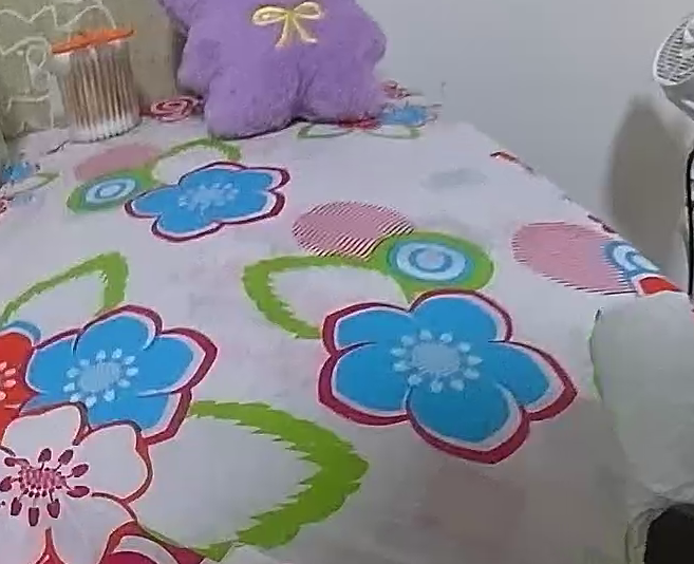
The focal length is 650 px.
**From where this photo was taken, how far away is the point at x=656, y=175?**
73.6 centimetres

**How far from the point at x=281, y=393 is the point at x=691, y=467?**
12.6 centimetres

**I'd like the distance from the camera to the point at x=574, y=180.**
70.8 centimetres

**Please tell me the depth of the point at x=691, y=467 as seen from the camera.**
11.1 centimetres

**Would you say the point at x=281, y=393 or the point at x=439, y=29 is farther from the camera?**
the point at x=439, y=29

